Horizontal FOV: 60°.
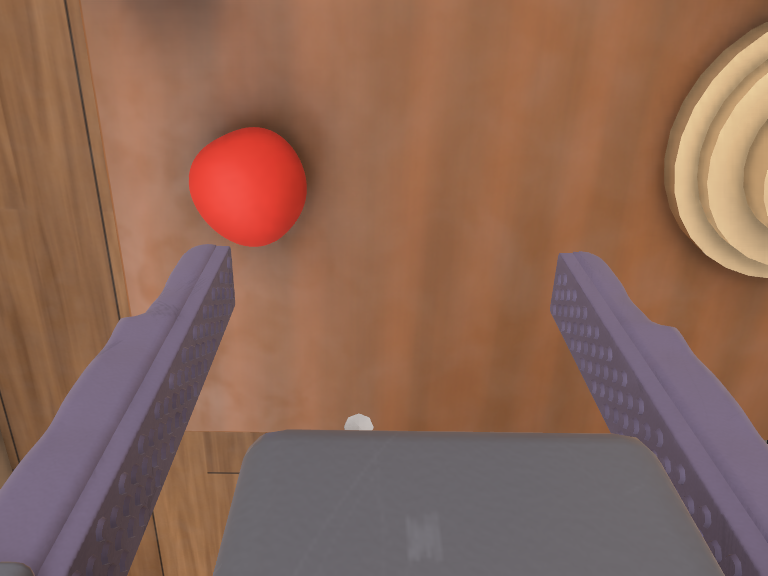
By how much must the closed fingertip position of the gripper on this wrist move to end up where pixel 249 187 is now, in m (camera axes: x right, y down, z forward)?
(-0.065, -0.044, 0.139)

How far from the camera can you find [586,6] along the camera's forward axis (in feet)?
1.069

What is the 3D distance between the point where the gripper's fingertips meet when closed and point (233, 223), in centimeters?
16.6

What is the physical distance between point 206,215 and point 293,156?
5.2 cm

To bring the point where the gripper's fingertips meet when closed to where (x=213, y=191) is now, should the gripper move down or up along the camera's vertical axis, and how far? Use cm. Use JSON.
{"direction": "up", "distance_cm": 4.2}

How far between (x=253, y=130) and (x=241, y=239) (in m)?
0.054

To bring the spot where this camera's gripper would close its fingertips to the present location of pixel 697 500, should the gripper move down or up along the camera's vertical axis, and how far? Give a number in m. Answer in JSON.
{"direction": "down", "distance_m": 0.033}

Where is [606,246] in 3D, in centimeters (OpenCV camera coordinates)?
(12.9, -2.4, 38.3)

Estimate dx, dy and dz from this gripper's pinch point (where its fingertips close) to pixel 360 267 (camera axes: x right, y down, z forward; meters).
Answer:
(-0.016, -0.010, 0.219)

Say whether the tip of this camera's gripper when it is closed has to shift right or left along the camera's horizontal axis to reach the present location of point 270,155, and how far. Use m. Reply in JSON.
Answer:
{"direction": "left", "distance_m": 0.057}

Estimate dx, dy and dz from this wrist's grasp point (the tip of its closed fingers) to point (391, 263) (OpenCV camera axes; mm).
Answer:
(2, -12, 218)

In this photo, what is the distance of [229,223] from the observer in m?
0.315

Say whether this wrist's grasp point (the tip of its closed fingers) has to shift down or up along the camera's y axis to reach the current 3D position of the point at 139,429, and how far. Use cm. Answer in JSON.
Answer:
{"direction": "down", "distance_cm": 2.4}

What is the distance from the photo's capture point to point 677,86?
34.3 centimetres

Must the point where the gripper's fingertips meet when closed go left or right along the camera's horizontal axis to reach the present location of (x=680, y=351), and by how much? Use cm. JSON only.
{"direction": "right", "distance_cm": 5.3}

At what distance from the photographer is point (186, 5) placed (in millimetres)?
323

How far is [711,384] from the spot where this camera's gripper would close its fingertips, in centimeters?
7.9

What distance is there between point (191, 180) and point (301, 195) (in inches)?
2.10

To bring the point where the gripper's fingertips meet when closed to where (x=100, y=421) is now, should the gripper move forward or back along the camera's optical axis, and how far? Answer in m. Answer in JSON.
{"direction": "back", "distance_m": 0.069}

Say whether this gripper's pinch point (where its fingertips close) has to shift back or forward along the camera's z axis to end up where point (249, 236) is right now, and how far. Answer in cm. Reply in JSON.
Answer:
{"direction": "forward", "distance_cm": 15.4}
